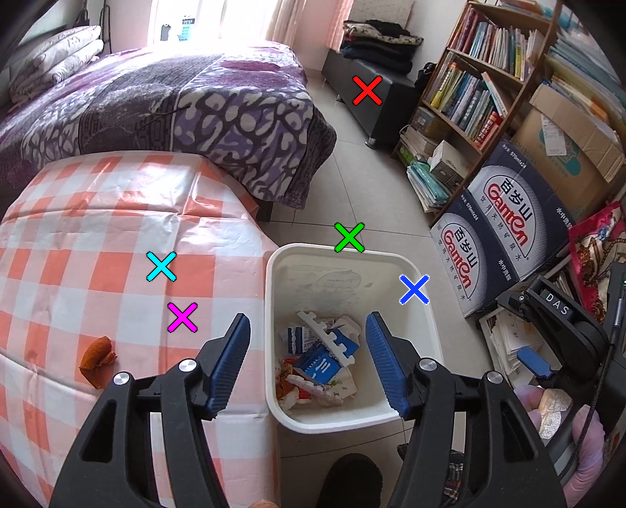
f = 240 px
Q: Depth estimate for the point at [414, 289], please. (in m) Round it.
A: 0.33
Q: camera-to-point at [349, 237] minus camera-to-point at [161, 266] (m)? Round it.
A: 0.47
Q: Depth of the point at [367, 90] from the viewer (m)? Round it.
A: 1.00
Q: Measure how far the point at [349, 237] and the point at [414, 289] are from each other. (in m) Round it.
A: 0.39
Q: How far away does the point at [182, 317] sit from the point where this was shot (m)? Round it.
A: 0.22
